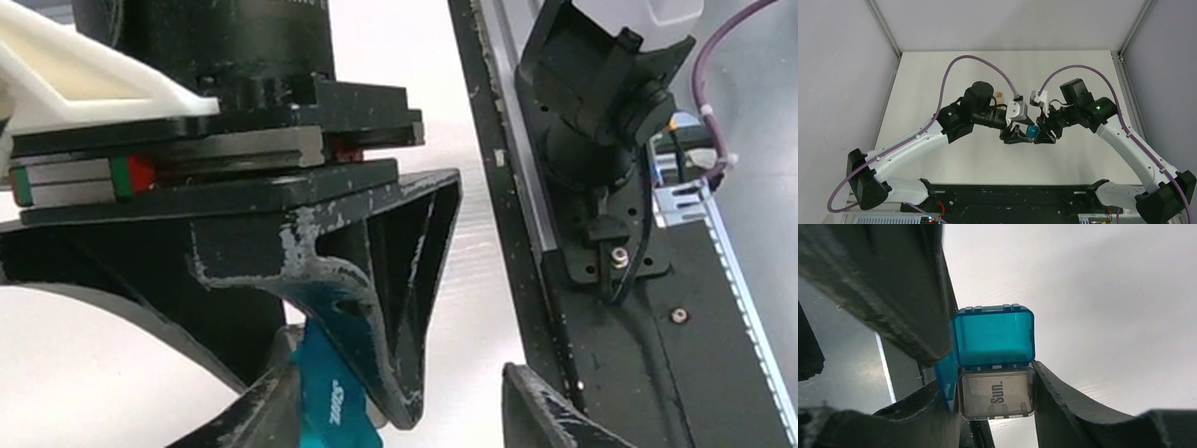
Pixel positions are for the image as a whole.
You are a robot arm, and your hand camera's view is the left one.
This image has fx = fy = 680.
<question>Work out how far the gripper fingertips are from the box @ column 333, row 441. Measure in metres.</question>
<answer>About 0.042 metres straight-line.</answer>
